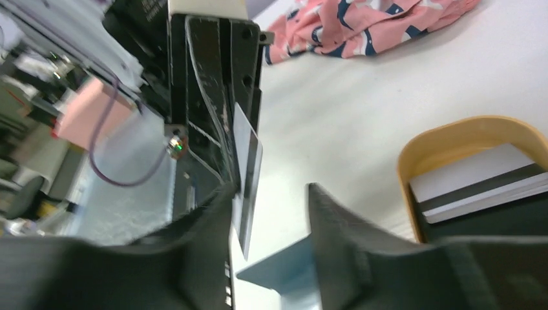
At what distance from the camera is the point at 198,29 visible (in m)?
0.184

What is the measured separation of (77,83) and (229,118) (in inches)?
52.99

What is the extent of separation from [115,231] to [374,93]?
544mm

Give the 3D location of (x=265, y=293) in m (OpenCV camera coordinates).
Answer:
(-0.007, 0.151, 0.306)

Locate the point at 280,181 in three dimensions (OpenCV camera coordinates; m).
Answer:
(0.011, 0.035, 0.378)

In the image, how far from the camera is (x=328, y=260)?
9.3 cm

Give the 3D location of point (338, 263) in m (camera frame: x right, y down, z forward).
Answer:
(0.019, 0.030, 0.078)

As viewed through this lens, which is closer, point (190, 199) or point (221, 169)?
point (221, 169)

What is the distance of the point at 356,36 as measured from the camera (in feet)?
1.289

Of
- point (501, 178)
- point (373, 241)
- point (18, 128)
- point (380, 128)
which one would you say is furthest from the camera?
point (18, 128)

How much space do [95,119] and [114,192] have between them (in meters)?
0.354

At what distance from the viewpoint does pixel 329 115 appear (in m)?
0.388

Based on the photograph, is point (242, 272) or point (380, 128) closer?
point (242, 272)

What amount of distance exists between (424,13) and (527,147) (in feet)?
0.628

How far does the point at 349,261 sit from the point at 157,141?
0.667 m

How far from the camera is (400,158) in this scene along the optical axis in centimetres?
24.9

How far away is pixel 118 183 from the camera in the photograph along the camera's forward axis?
0.635 metres

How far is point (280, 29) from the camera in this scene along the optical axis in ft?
1.725

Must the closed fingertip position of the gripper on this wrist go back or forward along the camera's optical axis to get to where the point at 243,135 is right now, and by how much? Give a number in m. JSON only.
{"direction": "forward", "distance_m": 0.025}

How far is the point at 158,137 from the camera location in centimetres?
67.3

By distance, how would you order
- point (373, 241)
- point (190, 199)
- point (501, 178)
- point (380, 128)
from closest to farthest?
point (373, 241) → point (501, 178) → point (380, 128) → point (190, 199)

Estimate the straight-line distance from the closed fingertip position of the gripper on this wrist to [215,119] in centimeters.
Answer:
6.4

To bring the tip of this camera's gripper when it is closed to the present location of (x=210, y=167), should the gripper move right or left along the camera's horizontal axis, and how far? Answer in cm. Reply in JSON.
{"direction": "left", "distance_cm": 4.4}

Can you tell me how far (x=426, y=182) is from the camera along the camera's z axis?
249mm

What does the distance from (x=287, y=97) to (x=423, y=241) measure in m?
0.307

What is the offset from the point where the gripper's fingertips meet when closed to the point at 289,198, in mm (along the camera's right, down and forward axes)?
(23, 37, 205)

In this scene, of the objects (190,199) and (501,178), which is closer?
(501,178)
